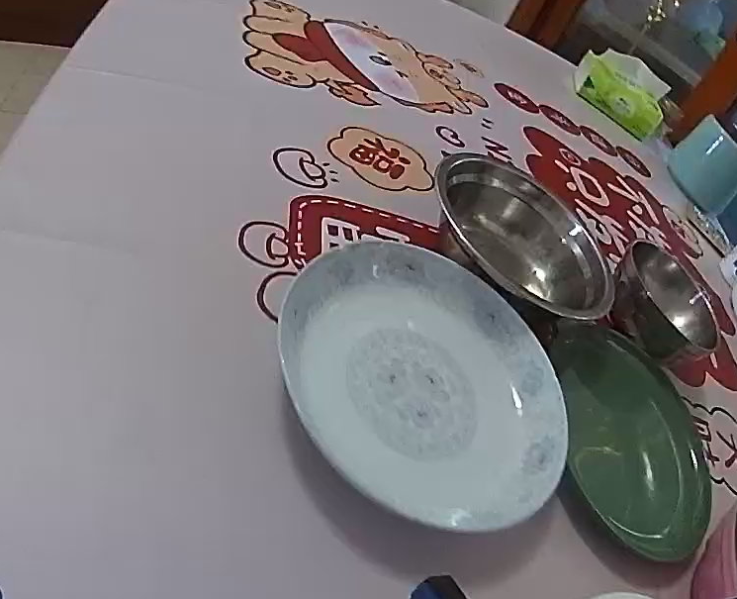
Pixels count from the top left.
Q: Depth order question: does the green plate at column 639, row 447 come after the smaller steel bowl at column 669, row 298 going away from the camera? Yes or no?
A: No.
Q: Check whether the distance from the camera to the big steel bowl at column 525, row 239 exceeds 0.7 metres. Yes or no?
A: No.
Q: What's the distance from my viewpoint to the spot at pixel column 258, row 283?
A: Depth: 0.348 metres.
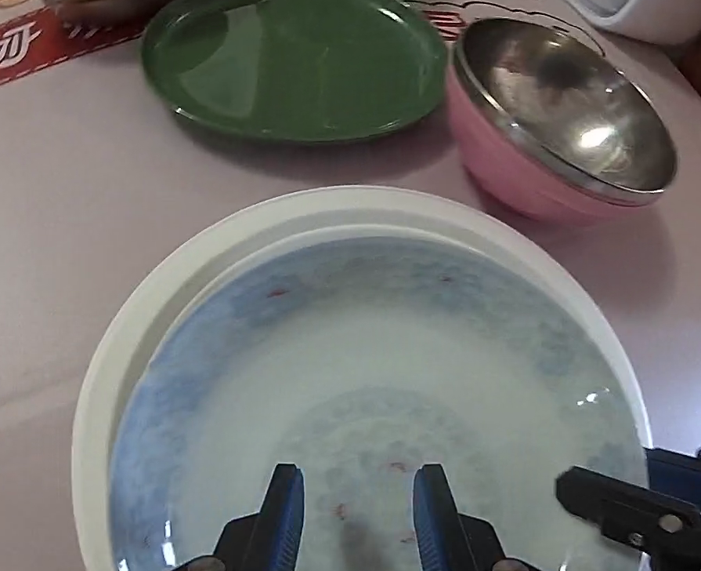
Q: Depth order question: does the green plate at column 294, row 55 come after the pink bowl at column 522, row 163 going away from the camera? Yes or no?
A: Yes.
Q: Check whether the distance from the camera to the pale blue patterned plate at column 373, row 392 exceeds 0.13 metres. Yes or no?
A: Yes.
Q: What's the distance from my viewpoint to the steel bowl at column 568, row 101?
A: Depth: 0.230 metres.
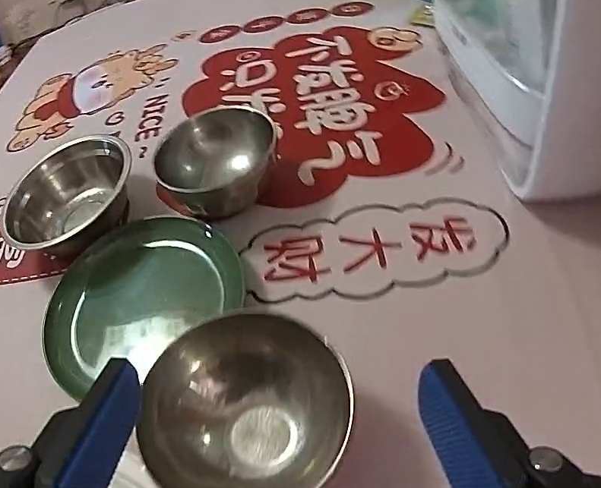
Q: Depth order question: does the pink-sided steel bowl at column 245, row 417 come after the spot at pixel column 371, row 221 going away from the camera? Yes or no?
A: No.
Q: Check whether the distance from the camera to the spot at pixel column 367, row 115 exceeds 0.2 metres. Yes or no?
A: Yes.
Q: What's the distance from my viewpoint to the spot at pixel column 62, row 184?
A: Depth: 0.451 metres.
